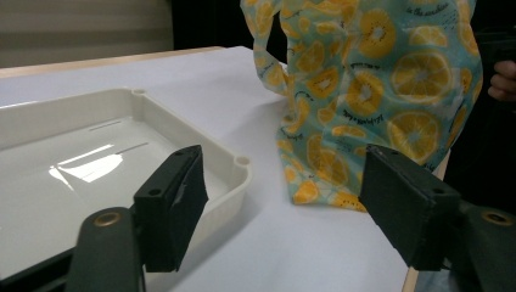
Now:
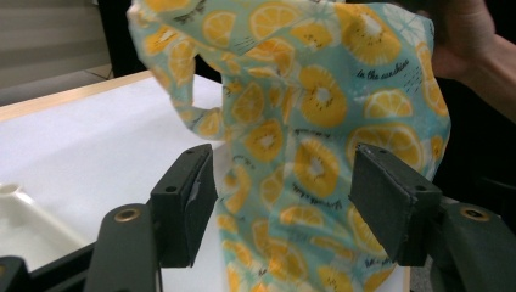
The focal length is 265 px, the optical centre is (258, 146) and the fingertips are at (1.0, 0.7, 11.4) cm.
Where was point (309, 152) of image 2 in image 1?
[360, 82]
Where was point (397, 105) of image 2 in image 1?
[435, 37]
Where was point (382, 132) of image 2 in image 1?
[421, 58]
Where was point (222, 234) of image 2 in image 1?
[280, 151]
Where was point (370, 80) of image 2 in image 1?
[416, 16]
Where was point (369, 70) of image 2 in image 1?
[416, 8]
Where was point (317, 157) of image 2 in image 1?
[366, 84]
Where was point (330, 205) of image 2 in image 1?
[373, 120]
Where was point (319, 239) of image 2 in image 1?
[361, 149]
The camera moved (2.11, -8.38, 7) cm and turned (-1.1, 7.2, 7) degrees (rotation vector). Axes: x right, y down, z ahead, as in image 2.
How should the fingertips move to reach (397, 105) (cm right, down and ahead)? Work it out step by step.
In image 1: (435, 37)
Lens distortion: small
Without the rotation = (435, 37) rotated by (1.1, -7.2, -7) degrees = (378, 21)
Shift in y = 21 − 105 = -84 px
Pixels from centre = 21 − 146 = -125 px
Depth = (focal length × move down − pixels from centre × move ahead) / shift = (265 × (-8.38) − (-125) × 7) / (-84) = (-2220.7 − (-875)) / (-84) = -1345.7 / (-84) = 16.0 cm
Right of the camera = (x − centre x) × depth / focal length = (397 − 258) × 16.0 / 265 = 8.4 cm
Down from the camera = (y − centre y) × depth / focal length = (105 − 146) × 16.0 / 265 = -2.5 cm
Offset = (right, down, depth) − fingertips = (8.4, -2.5, 16.0) − (1.0, 0.7, 11.4) = (7.4, -3.2, 4.6) cm
Between the fingers? no
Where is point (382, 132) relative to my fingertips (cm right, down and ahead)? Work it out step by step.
In image 1: (421, 58)
Lens distortion: small
Without the rotation = (421, 58) rotated by (1.1, -7.2, -7) degrees = (368, 42)
Shift in y = 42 − 132 = -90 px
Pixels from centre = 42 − 146 = -104 px
Depth = (focal length × move down − pixels from centre × move ahead) / shift = (265 × (-8.38) − (-104) × 7) / (-90) = (-2220.7 − (-728)) / (-90) = -1492.7 / (-90) = 16.6 cm
Right of the camera = (x − centre x) × depth / focal length = (382 − 258) × 16.6 / 265 = 7.8 cm
Down from the camera = (y − centre y) × depth / focal length = (132 − 146) × 16.6 / 265 = -0.9 cm
Offset = (right, down, depth) − fingertips = (7.8, -0.9, 16.6) − (1.0, 0.7, 11.4) = (6.8, -1.6, 5.2) cm
Between the fingers? no
